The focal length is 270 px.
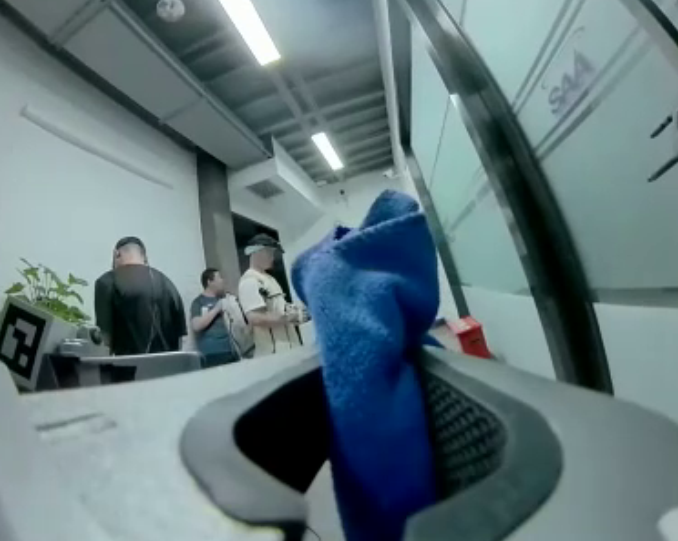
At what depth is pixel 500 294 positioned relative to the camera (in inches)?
59.77

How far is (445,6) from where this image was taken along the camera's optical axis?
74.5cm

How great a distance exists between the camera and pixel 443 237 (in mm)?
2699

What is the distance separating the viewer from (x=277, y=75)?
2.271 meters

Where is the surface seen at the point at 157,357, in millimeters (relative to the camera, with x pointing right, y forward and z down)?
(-157, 225, 80)

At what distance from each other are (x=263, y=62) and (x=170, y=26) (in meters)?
0.857

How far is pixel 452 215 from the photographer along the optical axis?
6.748 ft

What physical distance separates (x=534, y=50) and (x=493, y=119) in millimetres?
354

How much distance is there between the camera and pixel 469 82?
0.824 meters

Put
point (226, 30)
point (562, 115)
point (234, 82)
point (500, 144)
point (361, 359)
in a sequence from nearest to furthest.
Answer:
point (361, 359) < point (562, 115) < point (500, 144) < point (226, 30) < point (234, 82)

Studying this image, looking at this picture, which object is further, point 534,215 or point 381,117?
point 381,117

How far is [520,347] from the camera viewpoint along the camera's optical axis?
1.413 meters

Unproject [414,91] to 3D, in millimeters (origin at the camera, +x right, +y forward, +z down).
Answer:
(582, 1838, -1421)

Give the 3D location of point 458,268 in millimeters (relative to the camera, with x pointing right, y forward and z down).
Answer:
(1158, 2540, 9)

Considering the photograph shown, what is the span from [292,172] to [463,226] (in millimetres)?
2781

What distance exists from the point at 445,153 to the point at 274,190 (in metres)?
2.717

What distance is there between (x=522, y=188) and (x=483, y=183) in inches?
18.71

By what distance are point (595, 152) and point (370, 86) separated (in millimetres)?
3062

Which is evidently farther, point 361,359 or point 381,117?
point 381,117

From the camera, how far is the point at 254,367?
0.086 m

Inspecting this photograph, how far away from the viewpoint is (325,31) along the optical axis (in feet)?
6.369

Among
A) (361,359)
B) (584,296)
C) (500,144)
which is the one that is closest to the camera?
(361,359)

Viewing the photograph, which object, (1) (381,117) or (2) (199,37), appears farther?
(1) (381,117)
